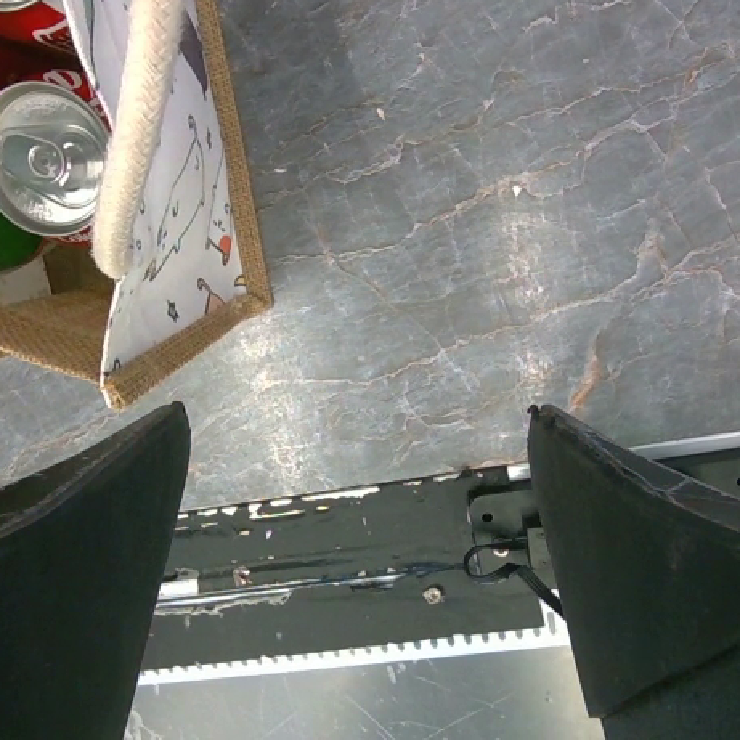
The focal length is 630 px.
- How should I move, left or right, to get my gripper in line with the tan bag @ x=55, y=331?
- Left for the tan bag @ x=55, y=331.
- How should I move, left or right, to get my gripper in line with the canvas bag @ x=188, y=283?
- Left for the canvas bag @ x=188, y=283.
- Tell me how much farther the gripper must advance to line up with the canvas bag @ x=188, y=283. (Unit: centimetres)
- Looks like 12.3 cm.
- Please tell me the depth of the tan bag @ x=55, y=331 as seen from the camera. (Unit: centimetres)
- Around 22.4 cm.
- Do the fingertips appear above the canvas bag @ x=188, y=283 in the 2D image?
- No.
